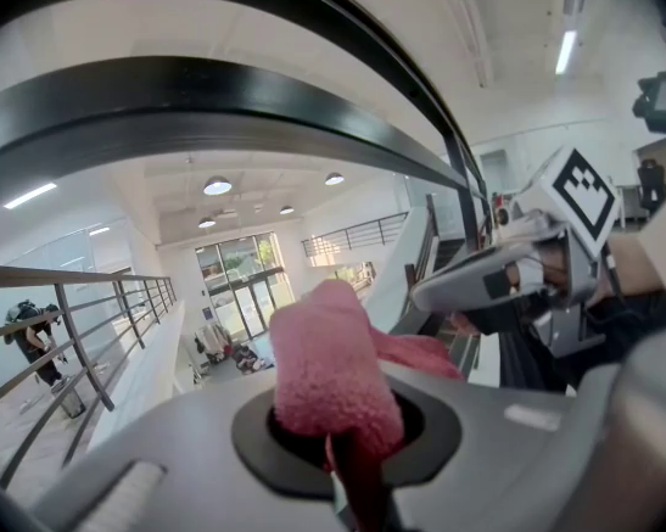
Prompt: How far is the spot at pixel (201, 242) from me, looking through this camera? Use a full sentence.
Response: The distance between the lens and the spot at pixel (201, 242) is 229 in.

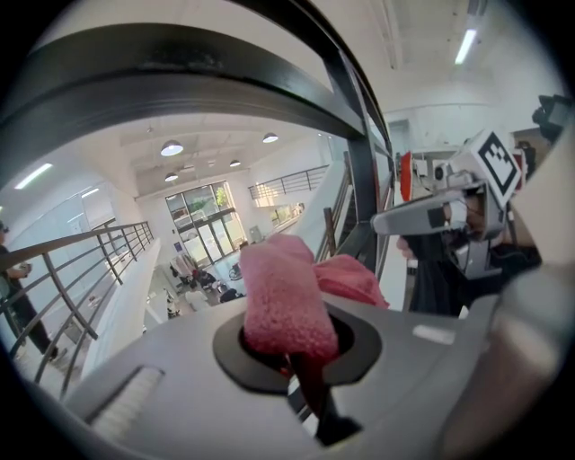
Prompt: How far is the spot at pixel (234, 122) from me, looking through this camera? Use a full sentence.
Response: The distance between the lens and the spot at pixel (234, 122) is 150 in.

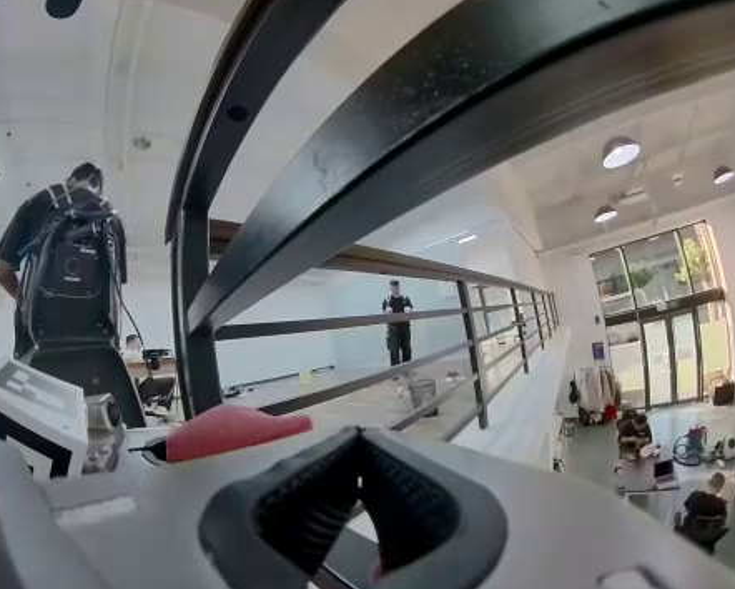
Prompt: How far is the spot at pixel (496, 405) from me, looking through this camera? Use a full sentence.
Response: The distance between the lens and the spot at pixel (496, 405) is 58 in.

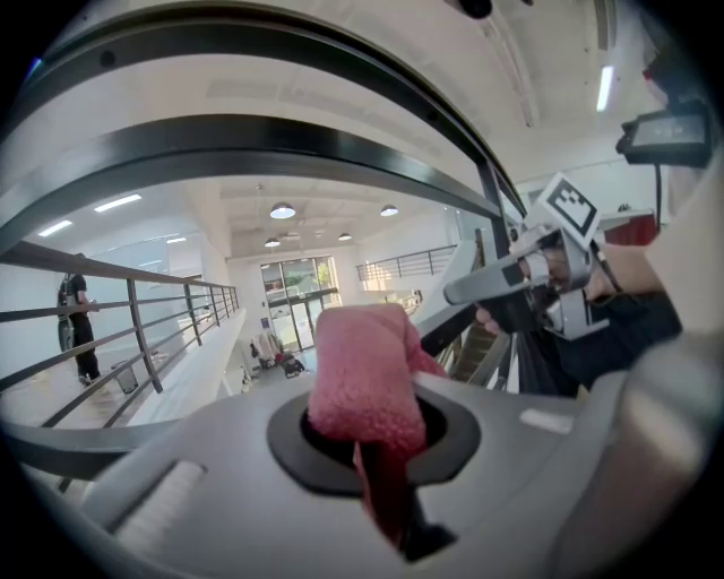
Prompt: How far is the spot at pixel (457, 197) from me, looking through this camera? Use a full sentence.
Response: The distance between the lens and the spot at pixel (457, 197) is 9 in.

